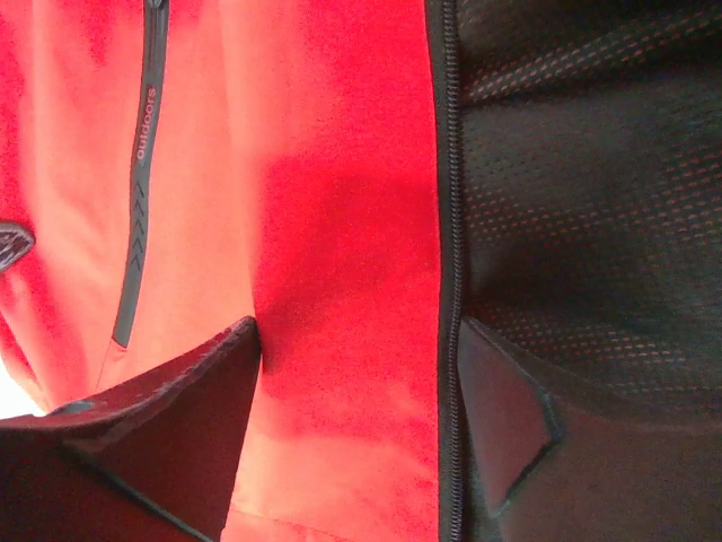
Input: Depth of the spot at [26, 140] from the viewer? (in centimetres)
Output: 22.5
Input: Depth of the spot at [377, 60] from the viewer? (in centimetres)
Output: 12.9
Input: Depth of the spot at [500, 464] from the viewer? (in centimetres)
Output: 9.7
